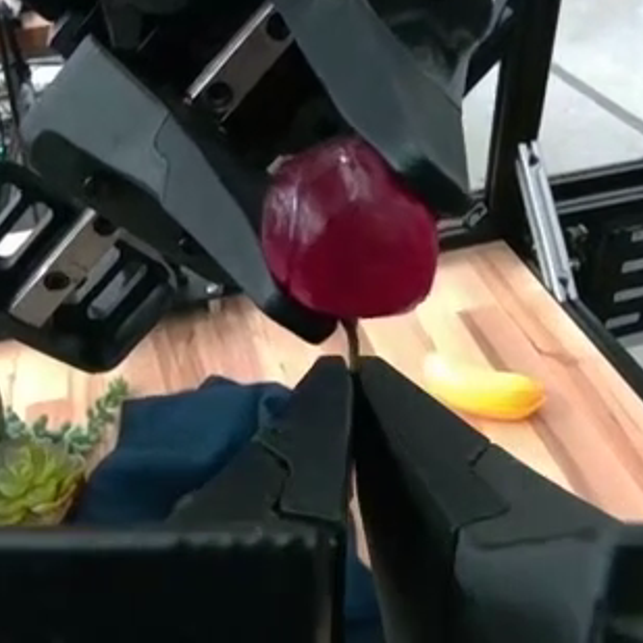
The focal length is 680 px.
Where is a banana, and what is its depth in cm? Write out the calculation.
Position in the image: (492, 394)
Edges: (425, 378), (540, 406)
Size in the image = √((540 - 425)² + (406 - 378)²) = 118 px
Real size ≈ 9.0 cm
Distance = focal length × real size / size in the image = 680 × 9.0 / 118 = 51.9 cm
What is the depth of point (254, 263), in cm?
9.6
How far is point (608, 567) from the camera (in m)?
0.036
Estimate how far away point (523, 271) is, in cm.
67.3
